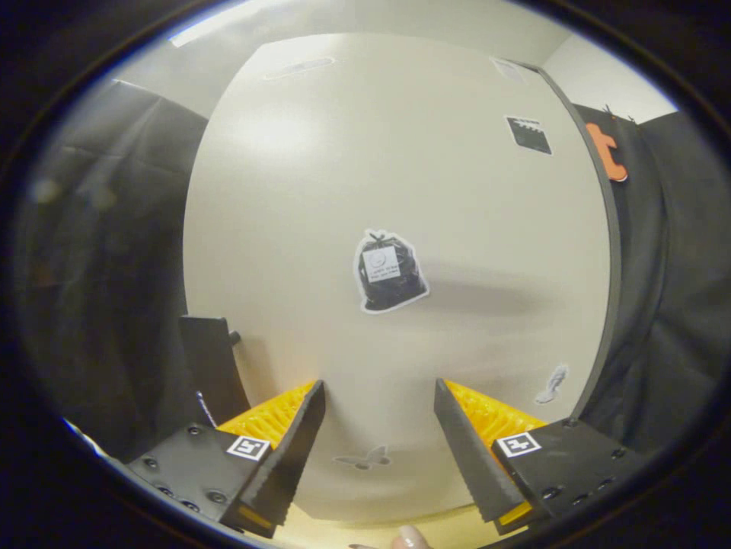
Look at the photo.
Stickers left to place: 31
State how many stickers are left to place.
31 stickers

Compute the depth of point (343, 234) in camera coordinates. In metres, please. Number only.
0.130

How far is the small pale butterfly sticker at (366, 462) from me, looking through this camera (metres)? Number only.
0.136

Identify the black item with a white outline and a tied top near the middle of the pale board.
a sticker of a bag

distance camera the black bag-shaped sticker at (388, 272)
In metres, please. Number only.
0.131

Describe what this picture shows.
A fisheye view shows a gripper with black and yellow fingers in front of a pale board with several stickers on it, with dark curtains on both sides.

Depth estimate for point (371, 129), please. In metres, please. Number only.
0.128

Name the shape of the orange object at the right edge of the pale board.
like a lowercase letter t

